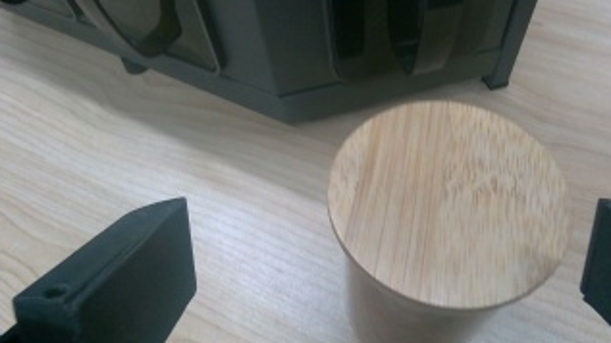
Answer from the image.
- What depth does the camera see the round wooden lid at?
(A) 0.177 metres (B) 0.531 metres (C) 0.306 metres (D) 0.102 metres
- D
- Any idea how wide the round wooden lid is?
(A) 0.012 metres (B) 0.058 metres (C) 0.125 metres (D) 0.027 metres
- B
